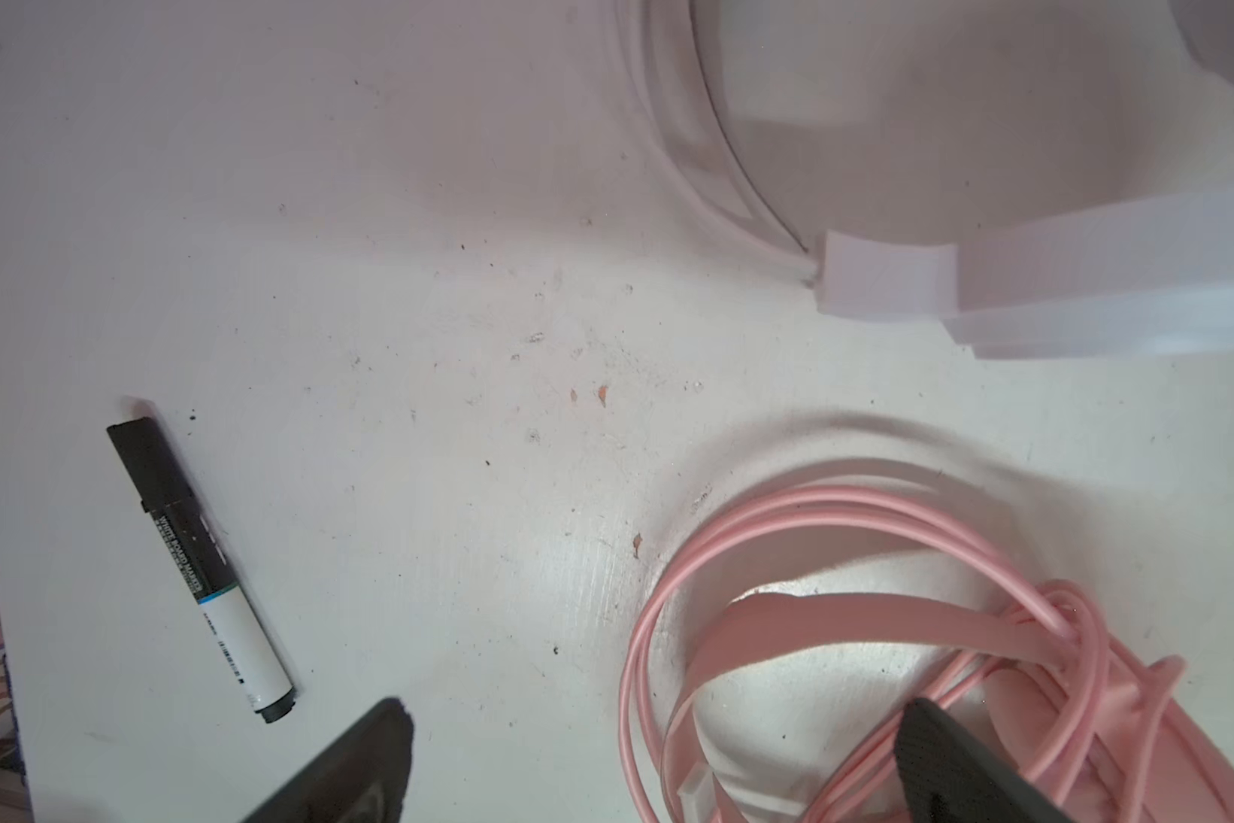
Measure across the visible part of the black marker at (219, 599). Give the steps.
Actual size ≈ 14.4 cm
Edge pixels: (127, 422), (280, 717)
Size in pixels = √((280 − 127)² + (717 − 422)²) = 332 px
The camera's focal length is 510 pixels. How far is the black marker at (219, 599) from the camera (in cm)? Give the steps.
Depth = focal length × actual size ÷ size in pixels = 510 × 14.4 ÷ 332 = 22.1 cm
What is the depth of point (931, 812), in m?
0.083
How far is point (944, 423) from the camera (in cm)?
20.2
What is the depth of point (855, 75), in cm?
17.9
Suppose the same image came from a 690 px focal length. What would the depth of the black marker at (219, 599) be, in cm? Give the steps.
Depth = focal length × actual size ÷ size in pixels = 690 × 14.4 ÷ 332 = 29.9 cm
